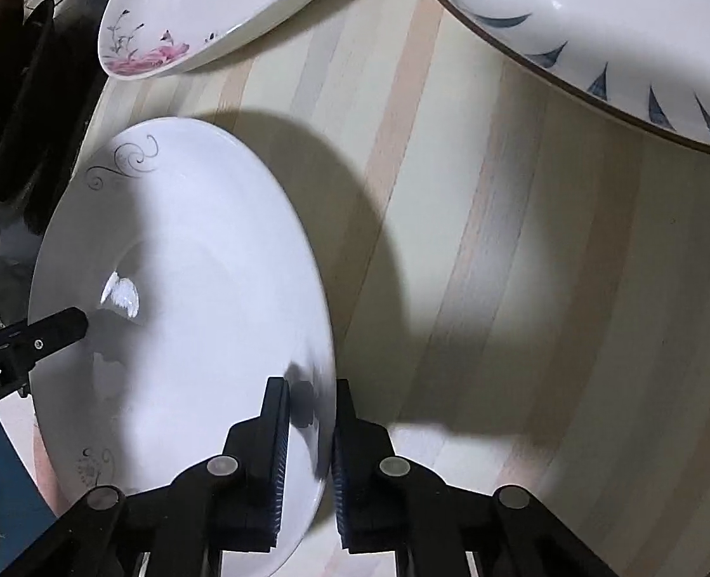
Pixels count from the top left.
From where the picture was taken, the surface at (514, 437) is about 97 millimeters away.
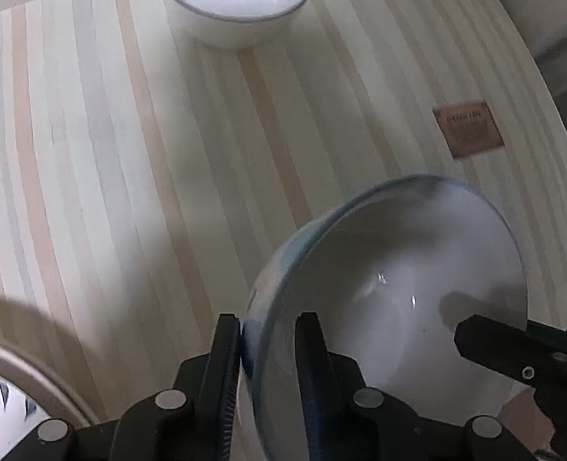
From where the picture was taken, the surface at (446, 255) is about 135 millimeters away.
